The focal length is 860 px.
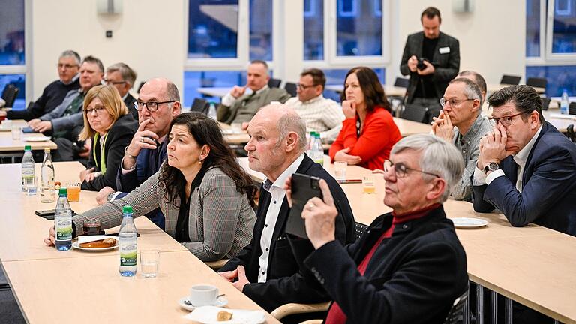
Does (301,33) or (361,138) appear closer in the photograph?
(361,138)

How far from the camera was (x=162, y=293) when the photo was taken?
2.87 metres

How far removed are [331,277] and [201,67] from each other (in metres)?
10.1

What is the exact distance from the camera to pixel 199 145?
3854 millimetres

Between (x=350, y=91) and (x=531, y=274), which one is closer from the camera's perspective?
(x=531, y=274)

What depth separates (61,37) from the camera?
36.3 ft

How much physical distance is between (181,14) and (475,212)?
806 centimetres

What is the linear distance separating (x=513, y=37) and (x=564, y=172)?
946 centimetres

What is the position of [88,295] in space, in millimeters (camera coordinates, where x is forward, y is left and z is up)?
(2842, 664, -445)

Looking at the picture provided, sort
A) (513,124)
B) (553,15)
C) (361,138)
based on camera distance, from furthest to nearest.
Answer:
1. (553,15)
2. (361,138)
3. (513,124)

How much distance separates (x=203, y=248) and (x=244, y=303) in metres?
1.01

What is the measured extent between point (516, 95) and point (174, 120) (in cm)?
158

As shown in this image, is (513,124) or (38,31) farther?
(38,31)

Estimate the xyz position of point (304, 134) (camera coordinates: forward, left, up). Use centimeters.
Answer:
(346, -7, 11)

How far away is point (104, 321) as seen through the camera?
2.57m

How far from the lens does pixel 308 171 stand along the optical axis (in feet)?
11.0

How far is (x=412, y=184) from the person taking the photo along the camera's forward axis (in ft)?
7.95

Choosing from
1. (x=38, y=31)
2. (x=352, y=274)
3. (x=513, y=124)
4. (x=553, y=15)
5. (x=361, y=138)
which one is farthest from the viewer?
(x=553, y=15)

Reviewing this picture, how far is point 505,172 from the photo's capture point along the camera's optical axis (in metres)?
4.23

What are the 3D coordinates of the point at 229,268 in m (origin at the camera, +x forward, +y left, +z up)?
(3.62, 0.25, -0.45)

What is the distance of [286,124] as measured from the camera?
11.2 feet

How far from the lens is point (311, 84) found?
25.9 feet

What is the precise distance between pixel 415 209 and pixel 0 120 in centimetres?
691
